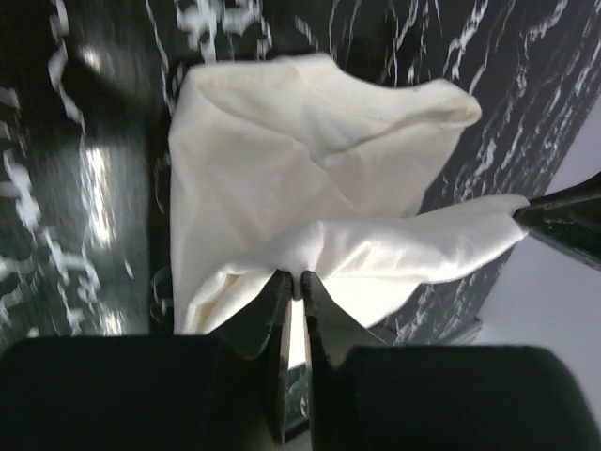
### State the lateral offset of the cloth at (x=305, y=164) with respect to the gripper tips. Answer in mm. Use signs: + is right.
4

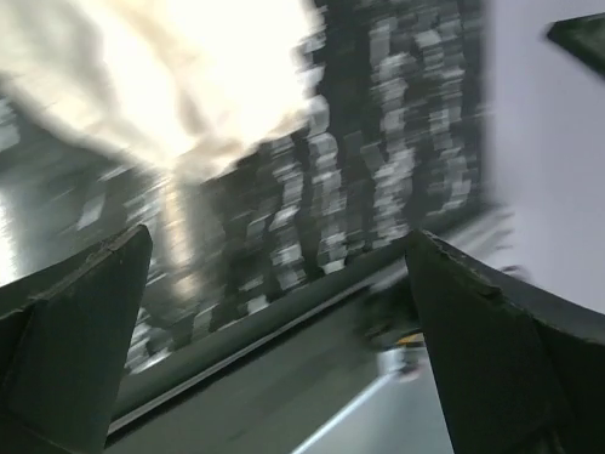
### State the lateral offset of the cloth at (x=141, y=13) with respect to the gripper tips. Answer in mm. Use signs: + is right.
-75

